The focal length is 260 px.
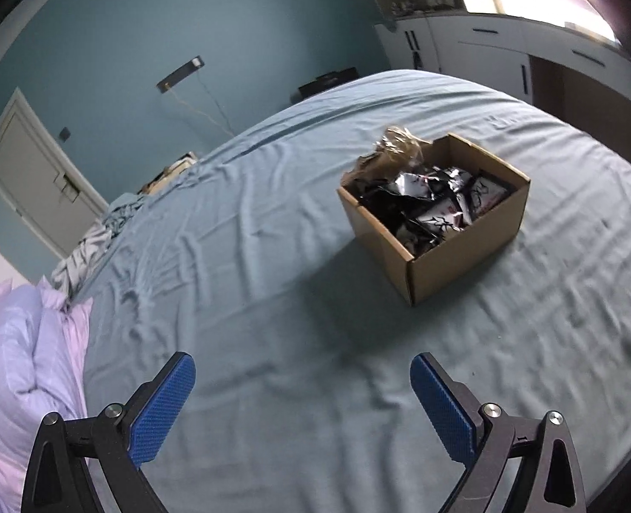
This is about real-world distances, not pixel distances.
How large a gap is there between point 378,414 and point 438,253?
147 millimetres

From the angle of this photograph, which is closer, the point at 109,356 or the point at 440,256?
the point at 440,256

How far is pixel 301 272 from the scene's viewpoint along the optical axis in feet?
1.088

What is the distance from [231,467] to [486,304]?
30.8 cm

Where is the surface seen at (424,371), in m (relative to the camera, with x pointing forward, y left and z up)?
(0.092, -0.045, -0.045)

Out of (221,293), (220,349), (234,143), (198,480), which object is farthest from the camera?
(234,143)

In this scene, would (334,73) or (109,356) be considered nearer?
(109,356)

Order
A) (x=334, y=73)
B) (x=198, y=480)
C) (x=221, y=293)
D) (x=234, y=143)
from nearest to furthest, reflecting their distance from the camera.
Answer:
(x=198, y=480)
(x=221, y=293)
(x=234, y=143)
(x=334, y=73)

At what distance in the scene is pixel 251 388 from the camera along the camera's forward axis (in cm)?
24.9

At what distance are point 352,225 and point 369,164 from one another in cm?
7.6

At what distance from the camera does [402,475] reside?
150 millimetres

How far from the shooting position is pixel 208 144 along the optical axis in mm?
1660

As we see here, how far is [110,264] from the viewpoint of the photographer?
672 mm

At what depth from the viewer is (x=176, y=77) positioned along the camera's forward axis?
4.176 ft

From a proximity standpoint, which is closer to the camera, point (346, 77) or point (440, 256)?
point (440, 256)

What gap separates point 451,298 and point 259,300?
22.8cm

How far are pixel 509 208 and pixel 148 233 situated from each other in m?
0.818

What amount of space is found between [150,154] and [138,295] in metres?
1.590

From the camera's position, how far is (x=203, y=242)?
0.475 meters

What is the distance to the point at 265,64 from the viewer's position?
1418 mm

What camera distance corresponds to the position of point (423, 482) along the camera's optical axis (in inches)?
5.50

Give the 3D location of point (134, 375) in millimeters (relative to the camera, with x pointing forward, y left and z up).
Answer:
(321, 296, -189)

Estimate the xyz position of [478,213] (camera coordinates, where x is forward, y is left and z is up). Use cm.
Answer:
(23.6, -17.2, 4.9)
